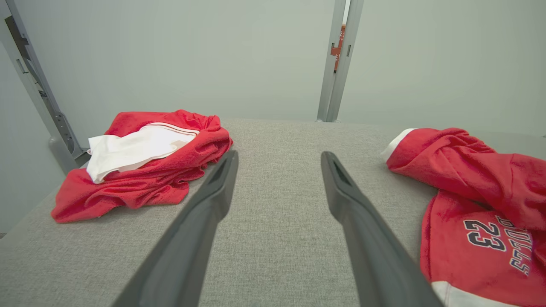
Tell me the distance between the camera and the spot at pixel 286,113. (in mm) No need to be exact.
~759 mm
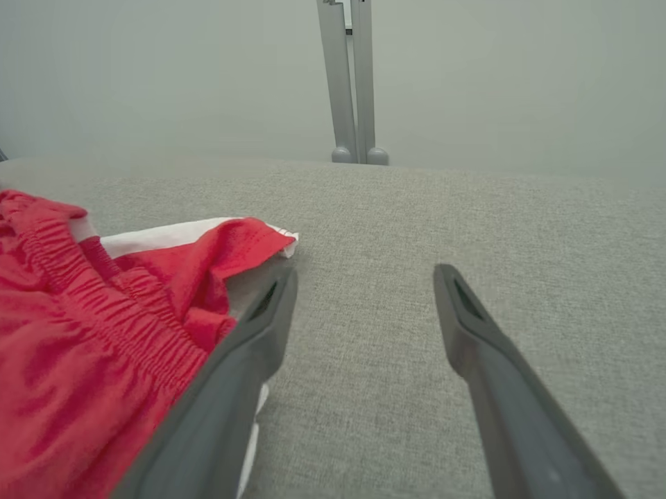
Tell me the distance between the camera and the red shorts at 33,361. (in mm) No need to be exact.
~129 mm
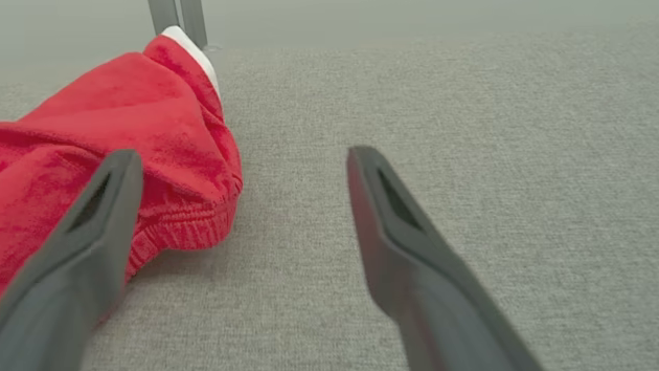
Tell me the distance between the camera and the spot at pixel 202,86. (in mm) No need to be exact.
~246 mm
